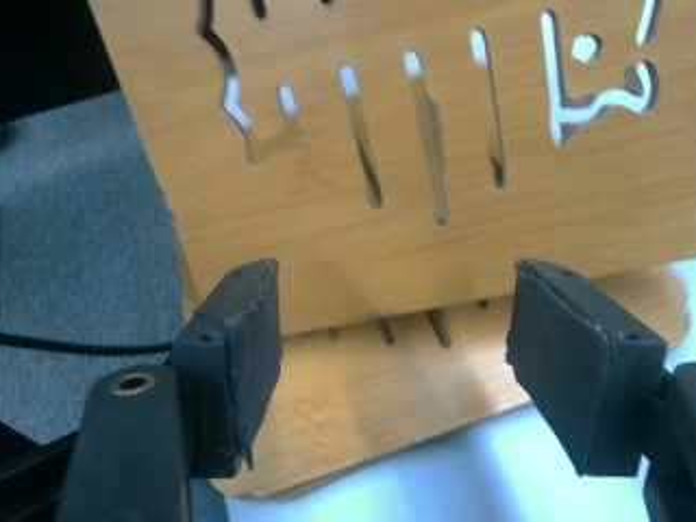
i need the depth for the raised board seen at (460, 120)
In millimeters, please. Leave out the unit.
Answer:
89
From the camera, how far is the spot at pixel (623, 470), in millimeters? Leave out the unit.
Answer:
88
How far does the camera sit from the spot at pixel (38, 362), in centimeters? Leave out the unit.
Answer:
102.3
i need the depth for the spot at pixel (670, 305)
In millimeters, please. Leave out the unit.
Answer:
133
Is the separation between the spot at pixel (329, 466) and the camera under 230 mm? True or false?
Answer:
True
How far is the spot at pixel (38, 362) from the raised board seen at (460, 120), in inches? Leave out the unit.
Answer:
46.7
